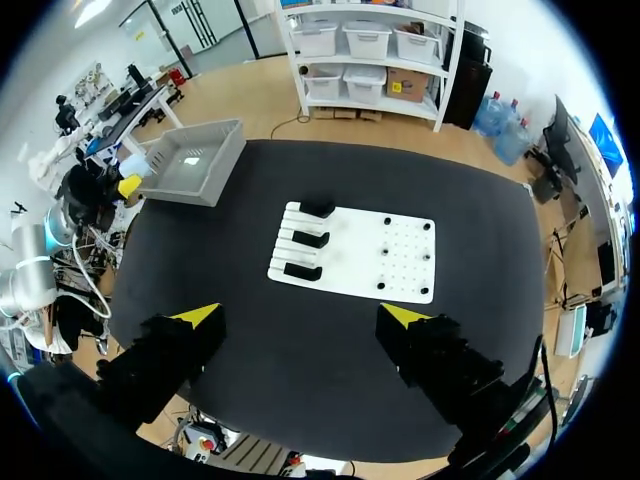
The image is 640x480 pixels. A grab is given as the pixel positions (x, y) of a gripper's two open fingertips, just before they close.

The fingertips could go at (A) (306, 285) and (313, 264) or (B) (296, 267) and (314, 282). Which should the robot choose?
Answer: A

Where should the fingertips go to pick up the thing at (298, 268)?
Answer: [[302, 286], [307, 262]]

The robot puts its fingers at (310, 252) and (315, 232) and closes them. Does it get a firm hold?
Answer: Yes

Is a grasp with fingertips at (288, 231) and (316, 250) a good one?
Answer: No

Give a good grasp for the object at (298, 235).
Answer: [[309, 252], [314, 231]]

